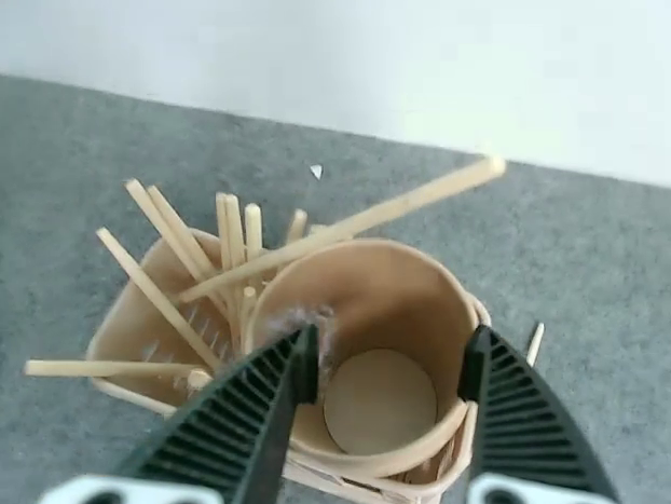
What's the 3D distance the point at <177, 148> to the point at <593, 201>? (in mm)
381 mm
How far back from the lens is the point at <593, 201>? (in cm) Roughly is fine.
40 cm
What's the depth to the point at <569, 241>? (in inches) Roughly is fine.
15 in
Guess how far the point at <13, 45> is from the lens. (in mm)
460 mm
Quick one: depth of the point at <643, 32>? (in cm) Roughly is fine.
30 cm
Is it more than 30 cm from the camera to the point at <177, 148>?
yes
